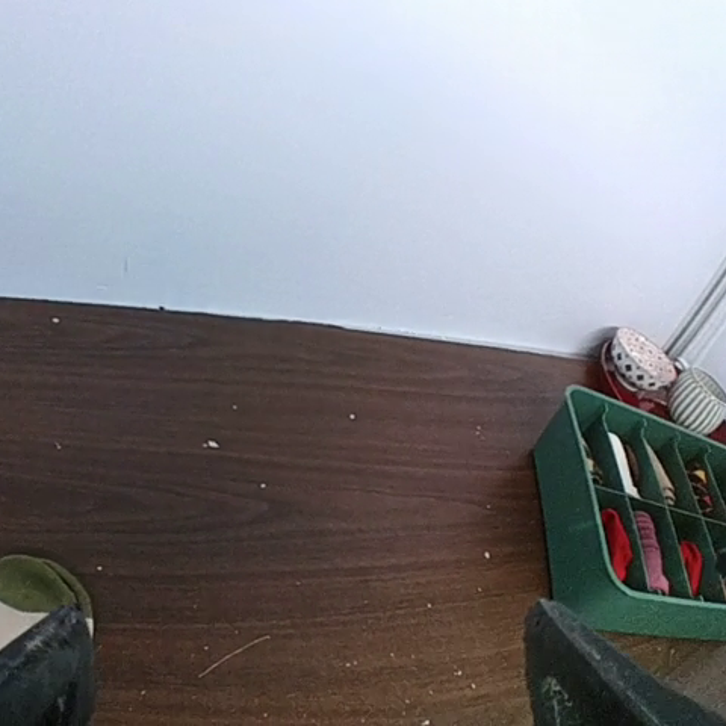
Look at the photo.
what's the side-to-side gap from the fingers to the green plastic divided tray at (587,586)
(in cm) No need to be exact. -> 21 to the right
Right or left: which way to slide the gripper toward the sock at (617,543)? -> right
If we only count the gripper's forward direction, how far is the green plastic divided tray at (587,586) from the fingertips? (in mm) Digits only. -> 171
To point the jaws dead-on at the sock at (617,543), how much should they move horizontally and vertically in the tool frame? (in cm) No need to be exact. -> 26 to the right / 19 down
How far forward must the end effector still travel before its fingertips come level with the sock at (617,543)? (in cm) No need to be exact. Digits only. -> 20
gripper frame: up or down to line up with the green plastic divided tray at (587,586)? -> down
